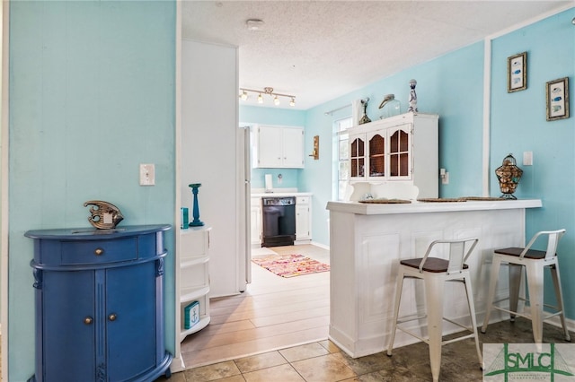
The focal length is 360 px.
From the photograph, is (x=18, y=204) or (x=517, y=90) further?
(x=517, y=90)

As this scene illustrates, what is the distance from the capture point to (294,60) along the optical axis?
4137 mm

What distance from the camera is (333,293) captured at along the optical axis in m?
2.60

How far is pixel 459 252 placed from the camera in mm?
2133

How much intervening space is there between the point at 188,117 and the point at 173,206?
1544 millimetres

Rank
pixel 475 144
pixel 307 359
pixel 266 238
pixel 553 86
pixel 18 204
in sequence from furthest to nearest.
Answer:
pixel 266 238
pixel 475 144
pixel 553 86
pixel 307 359
pixel 18 204

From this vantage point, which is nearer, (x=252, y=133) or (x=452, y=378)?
(x=452, y=378)

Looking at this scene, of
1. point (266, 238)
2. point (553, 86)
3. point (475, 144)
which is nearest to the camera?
point (553, 86)

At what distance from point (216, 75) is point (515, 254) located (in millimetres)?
3033

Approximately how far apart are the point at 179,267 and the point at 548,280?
2972 mm

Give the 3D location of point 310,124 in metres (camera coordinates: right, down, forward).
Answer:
(0.43, -1.26, 6.82)

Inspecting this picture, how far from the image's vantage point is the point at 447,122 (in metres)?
3.95

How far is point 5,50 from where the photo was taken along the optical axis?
1.86 meters

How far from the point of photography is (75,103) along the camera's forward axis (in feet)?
6.60

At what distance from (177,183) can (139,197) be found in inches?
9.1

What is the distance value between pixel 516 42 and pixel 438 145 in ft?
3.98

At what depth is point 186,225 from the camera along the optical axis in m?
2.81

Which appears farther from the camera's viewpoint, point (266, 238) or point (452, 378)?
point (266, 238)

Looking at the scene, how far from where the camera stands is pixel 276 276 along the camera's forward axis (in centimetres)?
445

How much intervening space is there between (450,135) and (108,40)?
335cm

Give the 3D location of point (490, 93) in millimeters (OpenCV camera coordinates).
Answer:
(1939, -929, 3451)

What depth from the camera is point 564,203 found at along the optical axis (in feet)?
9.41

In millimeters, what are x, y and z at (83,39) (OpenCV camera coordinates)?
(-1137, -842, 2016)
